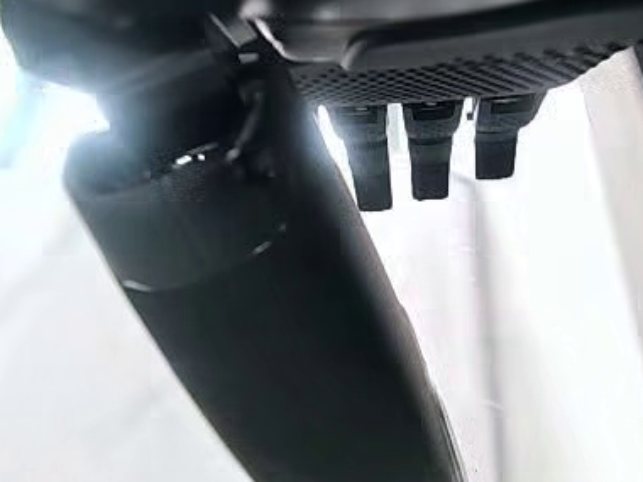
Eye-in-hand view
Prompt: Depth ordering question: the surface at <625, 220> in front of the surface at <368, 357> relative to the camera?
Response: nope

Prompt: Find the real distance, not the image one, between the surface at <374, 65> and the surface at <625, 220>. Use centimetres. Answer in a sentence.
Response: That's roughly 26.6 cm.

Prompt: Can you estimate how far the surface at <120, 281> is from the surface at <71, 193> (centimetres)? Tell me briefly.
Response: 1.1 cm

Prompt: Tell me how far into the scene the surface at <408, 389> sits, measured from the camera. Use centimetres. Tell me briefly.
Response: 7.4 cm or so.

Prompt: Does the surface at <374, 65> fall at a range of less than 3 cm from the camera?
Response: nope

